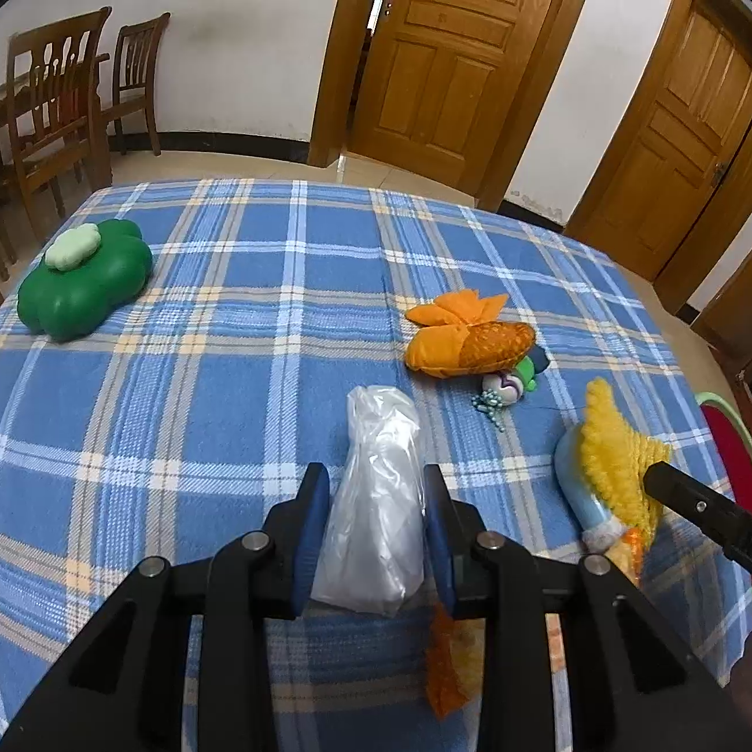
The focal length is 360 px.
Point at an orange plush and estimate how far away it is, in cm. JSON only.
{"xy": [461, 341], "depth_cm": 15.0}
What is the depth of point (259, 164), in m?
1.49
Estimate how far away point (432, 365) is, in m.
0.16
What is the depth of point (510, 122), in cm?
125.8
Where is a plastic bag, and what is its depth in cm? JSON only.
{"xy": [371, 562], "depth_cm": 9.3}
